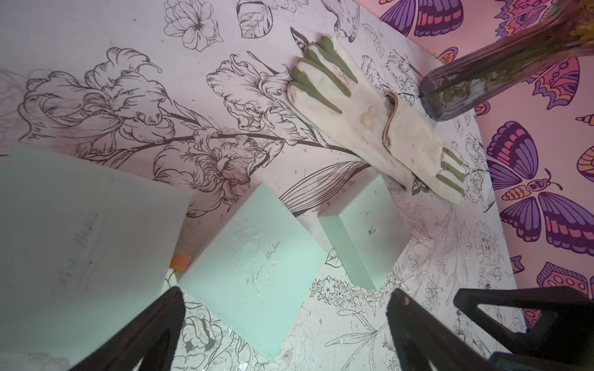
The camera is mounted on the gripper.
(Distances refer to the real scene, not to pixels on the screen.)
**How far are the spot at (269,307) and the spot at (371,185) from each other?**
About 17cm

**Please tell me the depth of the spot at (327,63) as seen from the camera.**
About 28cm

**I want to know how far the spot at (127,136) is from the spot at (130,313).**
About 12cm

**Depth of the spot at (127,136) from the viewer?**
About 17cm

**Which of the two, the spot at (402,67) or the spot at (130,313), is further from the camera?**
The spot at (402,67)

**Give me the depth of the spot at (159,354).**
About 8cm

